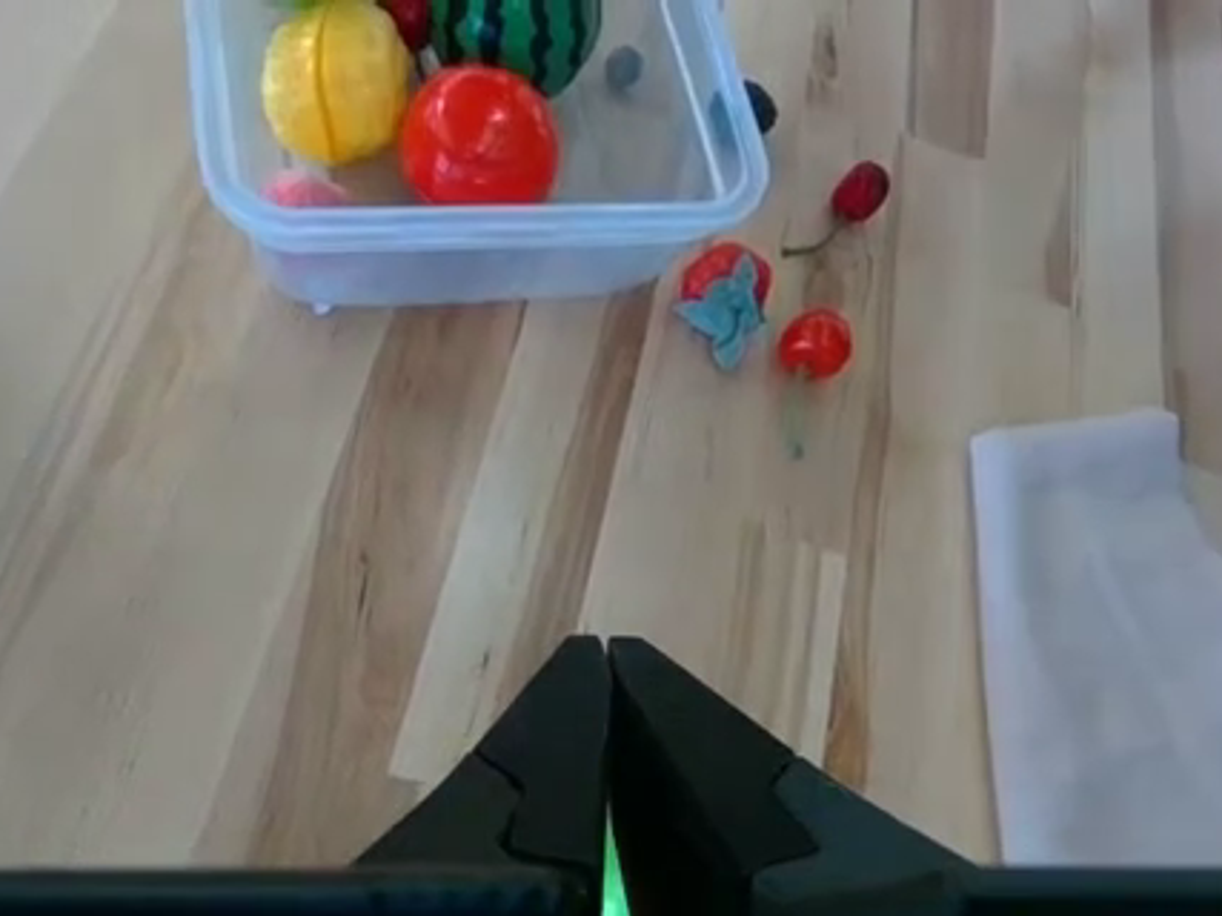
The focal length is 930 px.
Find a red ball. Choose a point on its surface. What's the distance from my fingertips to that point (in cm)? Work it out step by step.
Where the fingertips would meet: at (623, 684), depth ≈ 11.0 cm
Red ball: at (482, 144), depth ≈ 30.3 cm
Forward = object depth - fingertip depth = 30.3 - 11.0 = 19.3 cm
Right of the fingertips ≈ -2.8 cm
Down from the fingertips ≈ -14.3 cm
Total distance = √(forward² + right² + down²) = √(19.3² + (-2.8)² + (-14.3)²) = 24.2 cm
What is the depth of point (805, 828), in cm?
6.2
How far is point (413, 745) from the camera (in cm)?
26.6
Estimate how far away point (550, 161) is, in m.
0.317
